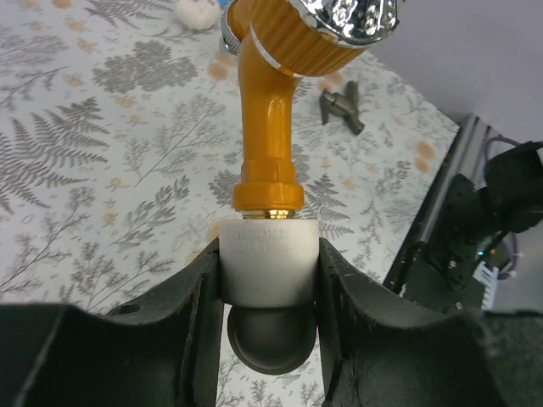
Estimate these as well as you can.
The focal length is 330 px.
Let's figure out how wide the white end fitting at pixel (x=268, y=254) is. Report lengths in inches. Answer: 1.3 inches
